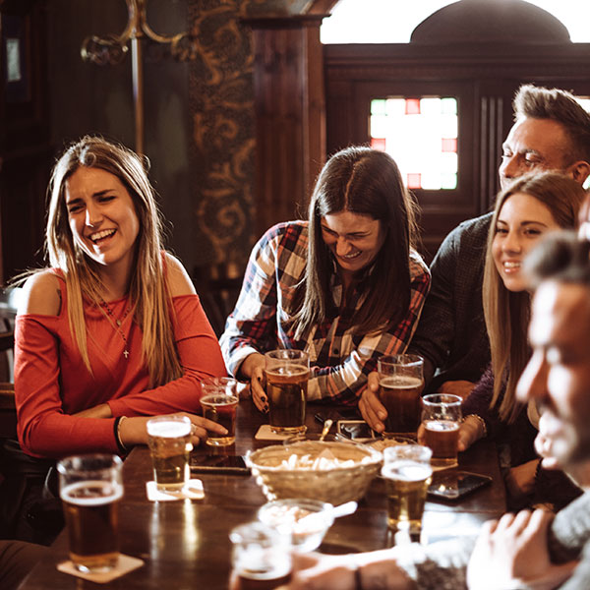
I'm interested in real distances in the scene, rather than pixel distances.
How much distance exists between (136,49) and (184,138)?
84 cm

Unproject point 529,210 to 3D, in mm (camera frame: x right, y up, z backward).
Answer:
(577, 207, -2102)

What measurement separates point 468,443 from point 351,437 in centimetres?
26

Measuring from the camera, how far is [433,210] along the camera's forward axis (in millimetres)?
5641

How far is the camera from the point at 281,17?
5.20m

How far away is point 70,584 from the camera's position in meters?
1.27

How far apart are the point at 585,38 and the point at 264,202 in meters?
2.34

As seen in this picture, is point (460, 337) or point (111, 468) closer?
point (111, 468)

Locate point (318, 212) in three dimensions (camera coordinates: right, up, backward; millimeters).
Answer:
(66, 235, -2451)

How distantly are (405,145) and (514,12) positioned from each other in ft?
3.57

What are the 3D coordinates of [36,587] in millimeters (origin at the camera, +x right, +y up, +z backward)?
(-380, -431, -1260)

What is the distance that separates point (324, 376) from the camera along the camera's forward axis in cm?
231

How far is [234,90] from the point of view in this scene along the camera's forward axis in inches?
213

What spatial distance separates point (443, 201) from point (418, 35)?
1.08 meters

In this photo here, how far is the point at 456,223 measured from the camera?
18.5 ft

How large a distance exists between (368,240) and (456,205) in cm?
343

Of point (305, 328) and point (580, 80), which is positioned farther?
point (580, 80)

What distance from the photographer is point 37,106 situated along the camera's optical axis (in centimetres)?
529

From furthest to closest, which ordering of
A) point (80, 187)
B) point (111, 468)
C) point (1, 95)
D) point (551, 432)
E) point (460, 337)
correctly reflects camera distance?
point (1, 95) > point (460, 337) > point (80, 187) > point (111, 468) > point (551, 432)

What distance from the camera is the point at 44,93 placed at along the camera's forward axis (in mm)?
5371

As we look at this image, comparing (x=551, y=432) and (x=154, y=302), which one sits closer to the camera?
(x=551, y=432)

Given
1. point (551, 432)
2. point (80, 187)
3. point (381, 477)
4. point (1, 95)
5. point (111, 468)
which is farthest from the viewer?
point (1, 95)

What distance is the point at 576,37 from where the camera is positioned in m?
5.54
